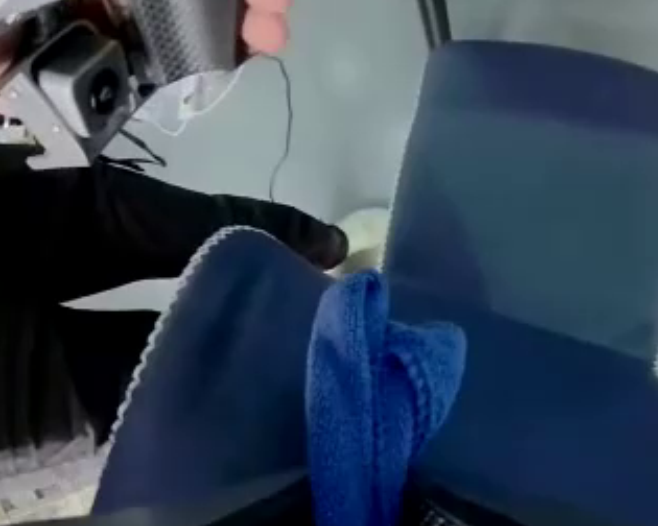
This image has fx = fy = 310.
Looking at this photo, what's the depth of point column 627, row 82? [millimetres] Roughly is fine. Tell me briefly.

Looks like 275 mm.

point column 512, row 236 further from lens than point column 337, row 451
Return a boolean.

true

what depth is point column 245, row 157 at
[millimetres] Roughly is fine. Tell me briefly.

Looks like 1176 mm.

Depth comparison between point column 333, row 506 and point column 489, row 97: which is farther? Tell me briefly.

The farther one is point column 489, row 97.

Guess how far point column 387, row 36 is from the lens. [millimetres] Roughly is fine. Tell me briefly.

Close to 899 mm.

Point column 337, row 451 to point column 245, row 157, how far? [millimetres] Roughly is fine. Tell me briefly.

1221 mm or so.

